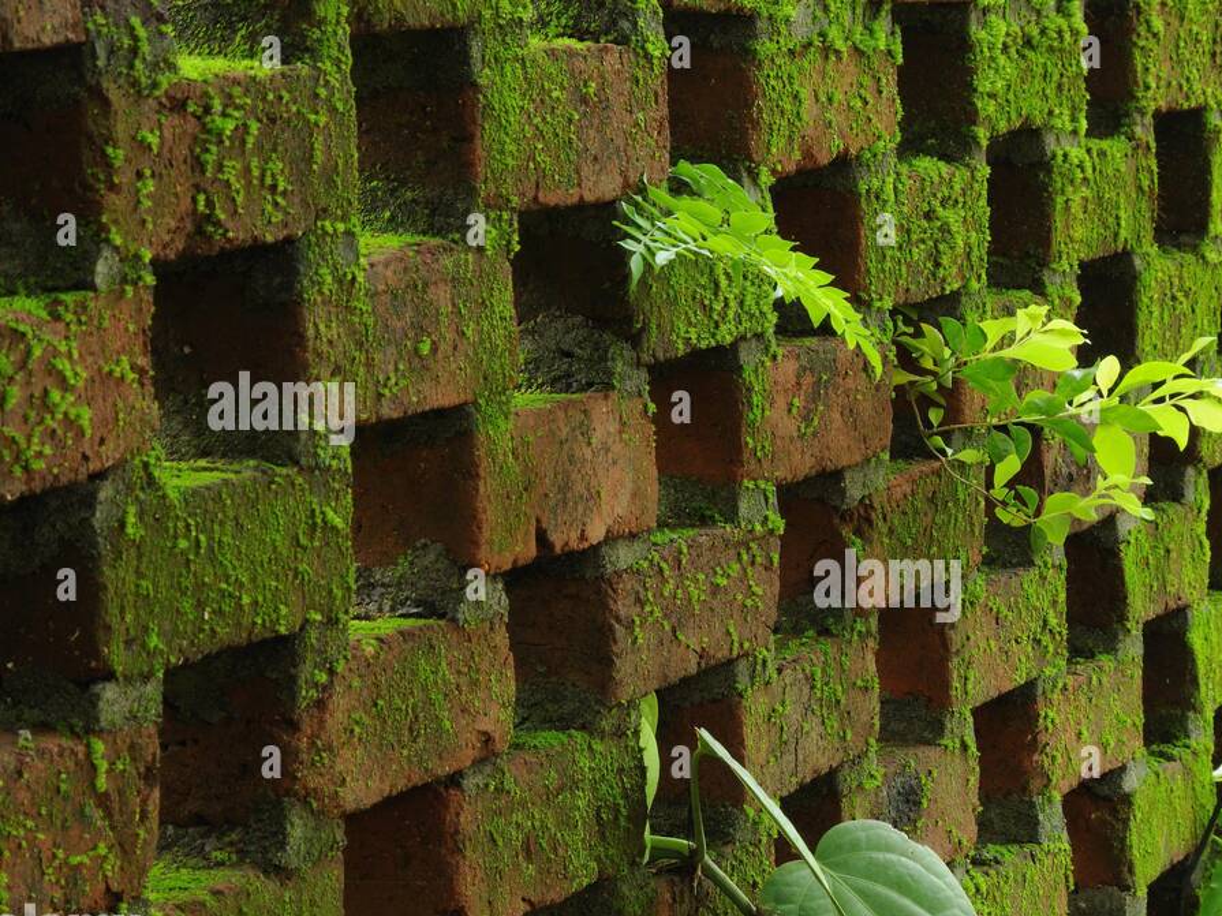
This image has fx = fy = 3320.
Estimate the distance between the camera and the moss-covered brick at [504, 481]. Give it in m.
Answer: 1.69
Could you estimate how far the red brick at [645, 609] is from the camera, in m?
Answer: 1.79
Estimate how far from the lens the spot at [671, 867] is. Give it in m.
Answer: 1.84
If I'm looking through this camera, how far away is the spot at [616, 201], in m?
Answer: 1.76
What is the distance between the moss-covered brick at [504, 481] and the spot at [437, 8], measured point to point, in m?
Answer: 0.24
